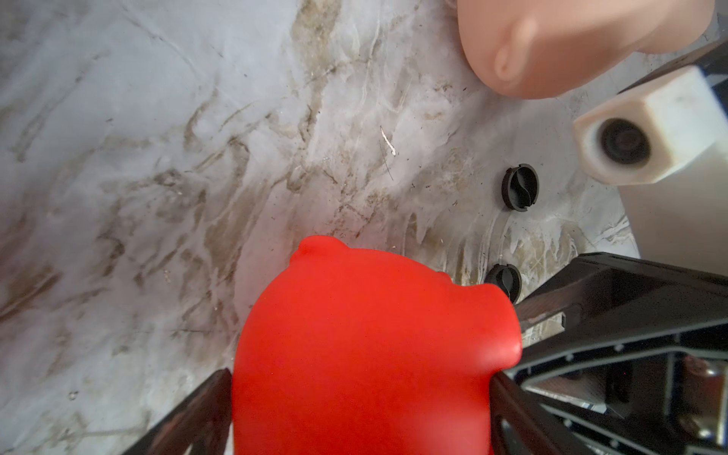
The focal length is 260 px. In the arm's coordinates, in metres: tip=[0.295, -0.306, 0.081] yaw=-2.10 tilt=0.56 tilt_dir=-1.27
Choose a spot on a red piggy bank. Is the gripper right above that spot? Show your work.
Red piggy bank: at (372, 348)
Spot straight below the gripper: (359, 381)
Error right in the image ≈ -0.004 m
Error up in the image ≈ 0.021 m
Image right, in the arm's axes = (cos(yaw), sin(yaw)) = (cos(-2.10), sin(-2.10)) = (-0.505, -0.863)
Image up, in the arm's axes = (-sin(yaw), cos(yaw)) = (0.863, -0.505)
Move = error right × image right + error up × image up = -0.004 × (-0.505, -0.863) + 0.021 × (0.863, -0.505) = (0.020, -0.007) m
Goal = tip + move = (0.295, -0.306) + (0.020, -0.007) = (0.315, -0.313) m
Distance to move = √(0.020² + (-0.007)²) = 0.021 m
Lined up (within 0.02 m)? 0.021 ≥ 0.02, so no
